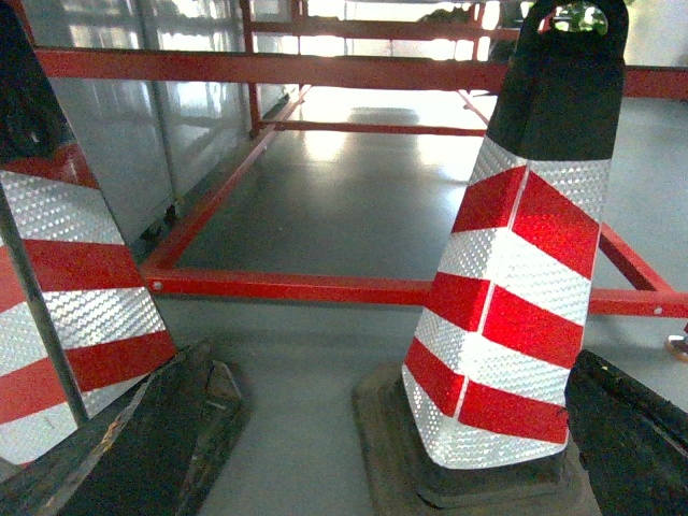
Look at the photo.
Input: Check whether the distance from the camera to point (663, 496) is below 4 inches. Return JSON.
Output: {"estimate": true}
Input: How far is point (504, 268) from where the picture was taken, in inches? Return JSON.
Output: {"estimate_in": 18.4}
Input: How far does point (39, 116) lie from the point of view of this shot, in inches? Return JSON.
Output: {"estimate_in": 17.0}
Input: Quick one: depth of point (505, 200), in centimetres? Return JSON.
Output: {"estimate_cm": 44.7}
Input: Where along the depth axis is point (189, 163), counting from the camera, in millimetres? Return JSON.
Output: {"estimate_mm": 1388}
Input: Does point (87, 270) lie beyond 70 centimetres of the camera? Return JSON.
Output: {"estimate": false}
